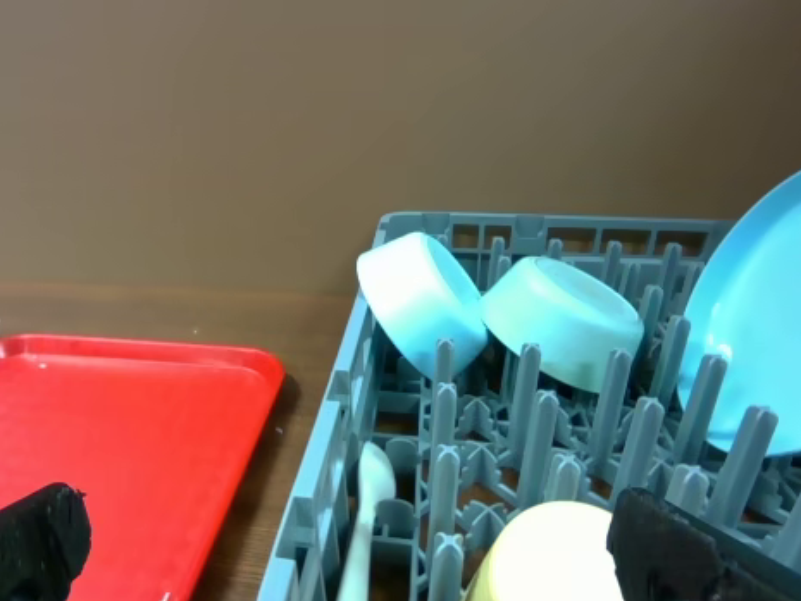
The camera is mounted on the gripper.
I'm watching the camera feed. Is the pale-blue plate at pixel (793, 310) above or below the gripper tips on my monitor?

above

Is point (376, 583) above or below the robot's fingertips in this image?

below

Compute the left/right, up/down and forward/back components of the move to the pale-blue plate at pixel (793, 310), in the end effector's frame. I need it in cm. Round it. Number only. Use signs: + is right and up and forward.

28, -7, 24

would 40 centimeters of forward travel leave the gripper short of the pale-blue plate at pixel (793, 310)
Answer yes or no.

no

